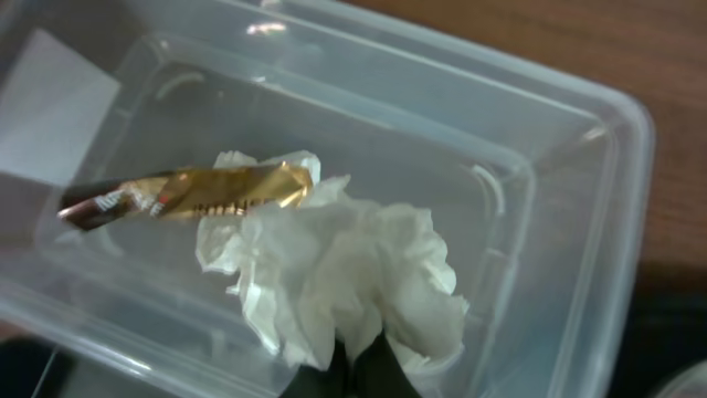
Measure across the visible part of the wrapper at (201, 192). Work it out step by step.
Real size ≈ 16.2 cm
Edge pixels: (60, 207), (311, 181)
Size in the image = sqrt((311 - 60)^2 + (207 - 181)^2) = 252 px
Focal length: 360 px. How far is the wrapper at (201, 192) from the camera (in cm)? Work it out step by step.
Distance from the camera = focal length * real size / size in the image = 360 * 16.2 / 252 = 23.1 cm
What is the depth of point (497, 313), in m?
0.244
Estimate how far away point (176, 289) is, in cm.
25.3
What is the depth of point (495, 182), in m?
0.260
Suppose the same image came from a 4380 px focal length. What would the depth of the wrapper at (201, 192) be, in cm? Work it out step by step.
Distance from the camera = focal length * real size / size in the image = 4380 * 16.2 / 252 = 281.6 cm
